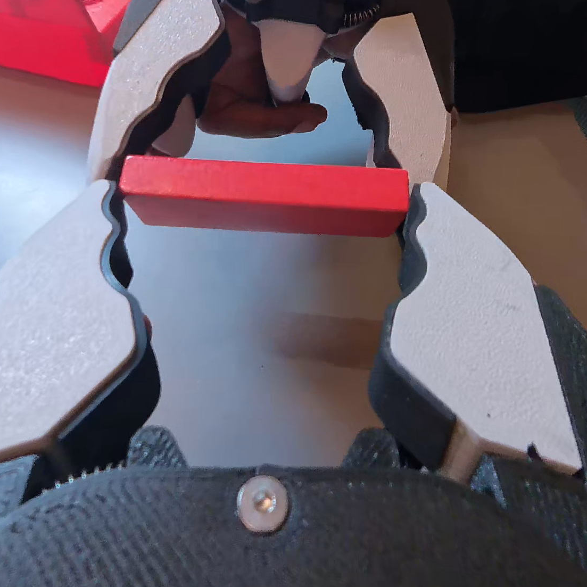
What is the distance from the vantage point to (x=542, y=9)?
0.261m

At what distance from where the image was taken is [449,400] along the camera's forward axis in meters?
0.072

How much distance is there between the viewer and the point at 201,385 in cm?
20.9

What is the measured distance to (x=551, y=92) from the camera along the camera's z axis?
1.055 ft

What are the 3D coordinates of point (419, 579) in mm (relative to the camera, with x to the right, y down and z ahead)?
(12, 28, 52)

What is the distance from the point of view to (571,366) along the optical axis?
3.07 inches

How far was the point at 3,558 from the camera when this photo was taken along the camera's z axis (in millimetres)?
50

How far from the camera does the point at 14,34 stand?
0.823 ft

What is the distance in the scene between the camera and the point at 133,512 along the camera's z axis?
0.054m

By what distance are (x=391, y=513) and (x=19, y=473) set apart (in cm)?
4.7

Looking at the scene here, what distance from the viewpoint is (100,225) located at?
98 mm

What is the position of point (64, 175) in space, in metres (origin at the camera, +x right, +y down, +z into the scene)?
(-0.146, -0.077, 0.251)

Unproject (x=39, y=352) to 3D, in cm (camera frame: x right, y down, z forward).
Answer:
(-4.3, 0.9, 7.2)
